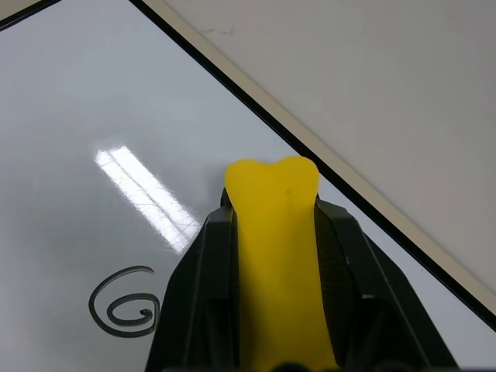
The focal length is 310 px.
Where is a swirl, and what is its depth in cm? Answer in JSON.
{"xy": [147, 313], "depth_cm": 9.9}
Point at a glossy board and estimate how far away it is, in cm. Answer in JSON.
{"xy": [121, 135], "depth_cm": 11.7}
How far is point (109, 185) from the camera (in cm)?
11.1
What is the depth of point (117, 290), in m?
0.10
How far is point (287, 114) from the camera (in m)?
0.13
